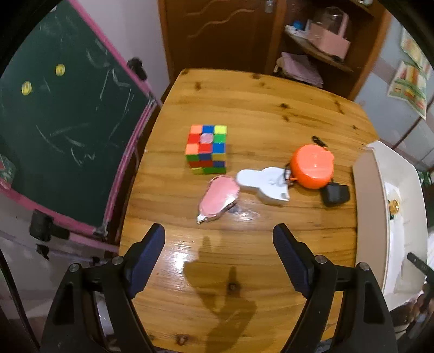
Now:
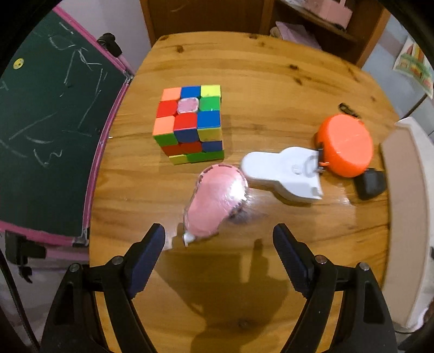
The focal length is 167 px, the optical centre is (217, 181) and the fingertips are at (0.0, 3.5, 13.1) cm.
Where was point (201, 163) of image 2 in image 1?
[211, 175]
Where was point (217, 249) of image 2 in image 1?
[218, 228]
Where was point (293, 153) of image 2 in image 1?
[270, 171]
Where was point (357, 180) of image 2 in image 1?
[323, 192]
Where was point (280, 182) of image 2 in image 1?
[261, 189]
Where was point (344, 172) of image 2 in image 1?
[308, 185]
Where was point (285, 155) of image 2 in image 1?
[265, 172]
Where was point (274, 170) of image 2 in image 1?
[257, 181]
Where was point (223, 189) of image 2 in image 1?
[223, 190]
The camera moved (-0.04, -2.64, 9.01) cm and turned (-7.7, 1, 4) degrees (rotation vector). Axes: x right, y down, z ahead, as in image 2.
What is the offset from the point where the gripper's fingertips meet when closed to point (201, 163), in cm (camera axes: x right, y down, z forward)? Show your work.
In image 1: (211, 175)
Lens distortion: too large to triangulate
Depth ≈ 16.8 cm
Right of the camera = (x − centre x) × depth ÷ focal length = (201 − 217) × 16.8 ÷ 167 = -1.6 cm
Down from the camera = (y − centre y) × depth ÷ focal length = (163 − 181) × 16.8 ÷ 167 = -1.8 cm
From the fingertips = (right, down, depth) − fingertips = (-1.6, -1.8, 16.8) − (0.0, 3.5, 13.1) = (-1.6, -5.3, 3.7) cm
Would the fingertips close on that exact spot? no
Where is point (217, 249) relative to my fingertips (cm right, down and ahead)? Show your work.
In image 1: (218, 228)
Lens distortion: small
Without the rotation = (218, 228) rotated by (7.7, -1, -4) degrees = (218, 204)
Parallax in y = 204 − 249 = -45 px
Pixels from centre = 204 − 181 = 23 px
Depth = (focal length × move down − pixels from centre × move ahead) ÷ parallax = (167 × (-2.64) − 23 × 9.01) ÷ (-45) = (-440.88 − 207.23) ÷ (-45) = -648.11 ÷ (-45) = 14.4 cm
Right of the camera ≈ 0.0 cm
Down from the camera ≈ 6.1 cm
From the fingertips = (right, down, depth) − fingertips = (0.0, 6.1, 14.4) − (0.0, 3.5, 13.1) = (0.0, 2.6, 1.3) cm
Would the fingertips close on that exact spot? no
